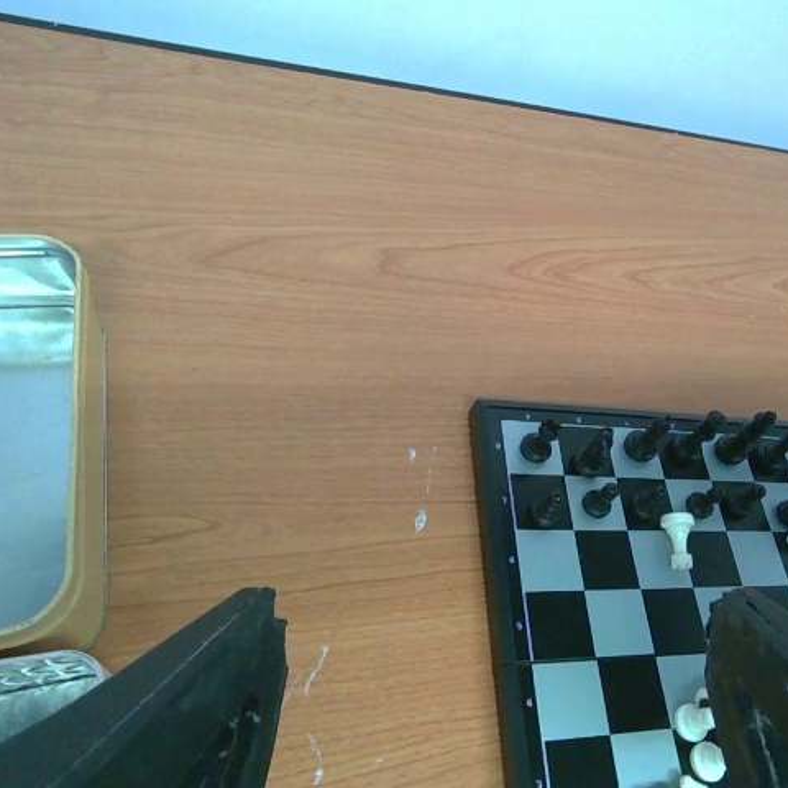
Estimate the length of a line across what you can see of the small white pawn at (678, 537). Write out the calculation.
True span ≈ 2.9 cm
Edges: (678, 513), (678, 568)
Apparent span = 568 - 513 = 55 px
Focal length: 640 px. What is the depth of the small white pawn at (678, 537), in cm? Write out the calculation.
Distance from the camera = focal length · true span / apparent span = 640 · 2.9 / 55 = 33.7 cm
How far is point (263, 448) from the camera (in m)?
0.328
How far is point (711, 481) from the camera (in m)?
0.380
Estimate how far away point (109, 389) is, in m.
0.321
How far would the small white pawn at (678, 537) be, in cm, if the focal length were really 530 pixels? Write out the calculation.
Distance from the camera = focal length · true span / apparent span = 530 · 2.9 / 55 = 27.9 cm
